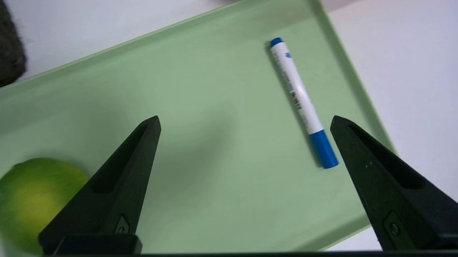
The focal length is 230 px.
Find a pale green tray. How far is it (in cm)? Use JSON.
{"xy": [215, 89], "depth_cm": 24.8}
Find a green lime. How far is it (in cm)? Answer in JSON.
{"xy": [32, 200], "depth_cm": 16.8}
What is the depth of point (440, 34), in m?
0.270
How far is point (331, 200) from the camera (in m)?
0.237
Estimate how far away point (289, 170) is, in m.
0.239
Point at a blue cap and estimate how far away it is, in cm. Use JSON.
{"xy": [324, 149], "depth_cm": 22.9}
